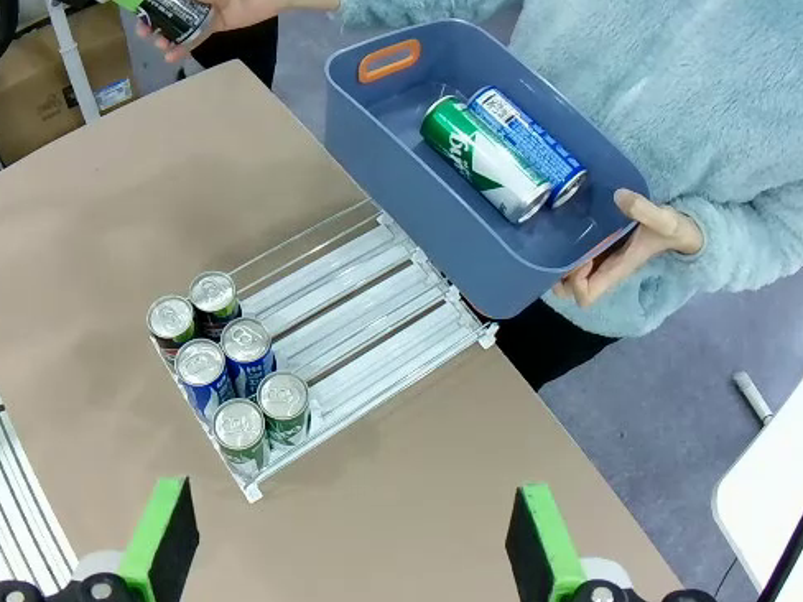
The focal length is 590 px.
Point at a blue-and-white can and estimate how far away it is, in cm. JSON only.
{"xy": [199, 361], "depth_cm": 58.8}
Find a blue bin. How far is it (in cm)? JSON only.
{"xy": [385, 81], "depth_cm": 56.4}
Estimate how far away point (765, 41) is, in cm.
39.0
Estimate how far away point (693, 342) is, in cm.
184.8
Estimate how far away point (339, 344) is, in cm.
75.6
